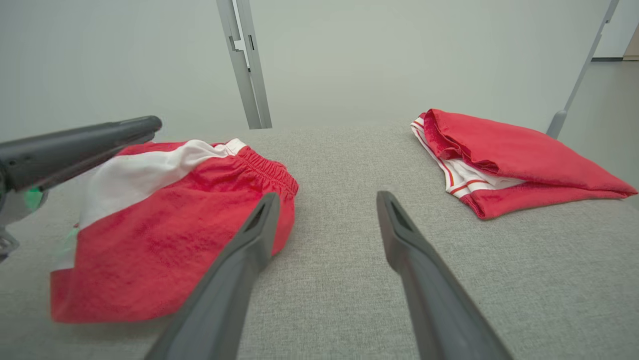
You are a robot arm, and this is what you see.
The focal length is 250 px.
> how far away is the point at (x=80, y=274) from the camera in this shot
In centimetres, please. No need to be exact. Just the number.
14
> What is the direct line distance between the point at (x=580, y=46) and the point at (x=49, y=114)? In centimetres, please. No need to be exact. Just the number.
161
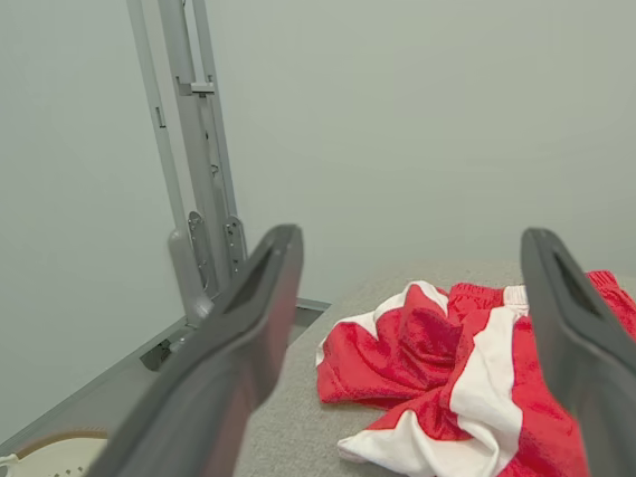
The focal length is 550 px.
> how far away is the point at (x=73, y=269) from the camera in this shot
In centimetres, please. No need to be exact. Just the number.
88
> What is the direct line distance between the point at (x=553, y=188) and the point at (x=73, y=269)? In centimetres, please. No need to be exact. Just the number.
74
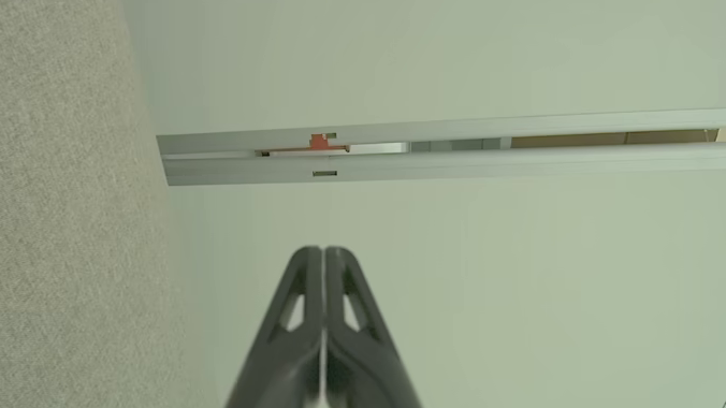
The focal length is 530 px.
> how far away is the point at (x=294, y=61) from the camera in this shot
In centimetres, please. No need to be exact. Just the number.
69
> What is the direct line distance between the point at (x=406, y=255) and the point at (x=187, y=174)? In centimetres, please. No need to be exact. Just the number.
36
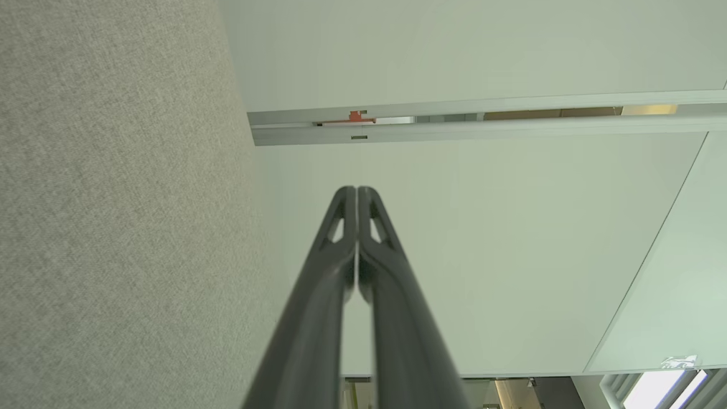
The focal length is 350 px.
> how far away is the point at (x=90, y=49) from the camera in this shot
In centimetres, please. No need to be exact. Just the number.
17
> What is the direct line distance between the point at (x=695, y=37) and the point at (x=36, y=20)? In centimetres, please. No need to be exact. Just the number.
94
